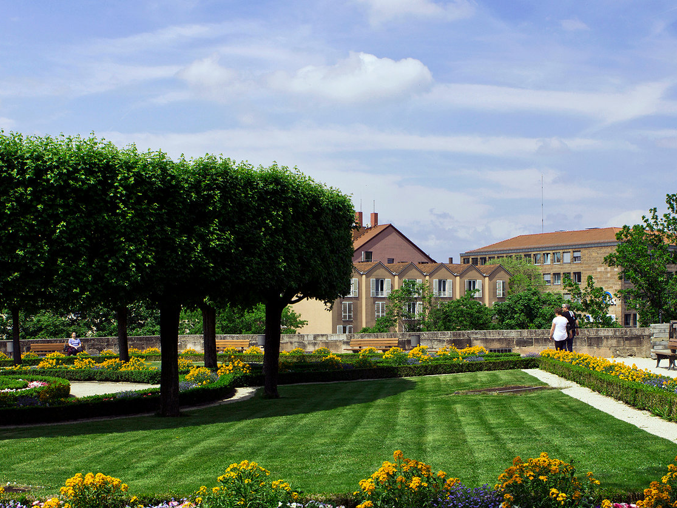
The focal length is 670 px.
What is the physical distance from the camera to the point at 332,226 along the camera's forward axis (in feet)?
61.4

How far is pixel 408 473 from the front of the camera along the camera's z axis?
21.3 ft

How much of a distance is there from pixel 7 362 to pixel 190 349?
26.6 ft

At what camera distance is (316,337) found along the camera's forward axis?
33718 mm

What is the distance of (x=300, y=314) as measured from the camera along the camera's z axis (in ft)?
212

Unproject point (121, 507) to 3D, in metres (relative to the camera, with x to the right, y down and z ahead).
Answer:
(-2.14, 2.49, 6.58)

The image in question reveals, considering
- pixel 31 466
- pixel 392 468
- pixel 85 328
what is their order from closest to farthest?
1. pixel 392 468
2. pixel 31 466
3. pixel 85 328

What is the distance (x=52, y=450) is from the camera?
10.7 metres

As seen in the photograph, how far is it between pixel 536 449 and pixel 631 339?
76.4ft

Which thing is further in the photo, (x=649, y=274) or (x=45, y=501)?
(x=649, y=274)

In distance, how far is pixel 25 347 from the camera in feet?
104

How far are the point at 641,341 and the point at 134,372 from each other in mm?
21813

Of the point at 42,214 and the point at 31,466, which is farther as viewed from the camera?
the point at 42,214

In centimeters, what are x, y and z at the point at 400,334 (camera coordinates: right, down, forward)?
(305, 400, 3332)

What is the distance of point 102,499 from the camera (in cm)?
652

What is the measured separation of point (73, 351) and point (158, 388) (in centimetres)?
1361

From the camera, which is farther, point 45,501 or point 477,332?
point 477,332

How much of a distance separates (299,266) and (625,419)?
26.9 ft

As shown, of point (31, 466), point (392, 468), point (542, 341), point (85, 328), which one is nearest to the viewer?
point (392, 468)

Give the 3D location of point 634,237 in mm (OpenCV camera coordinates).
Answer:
(15794, -907, 36120)

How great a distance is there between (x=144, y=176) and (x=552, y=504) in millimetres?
10514

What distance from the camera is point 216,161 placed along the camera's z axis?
15.2 m

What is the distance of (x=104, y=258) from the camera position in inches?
524
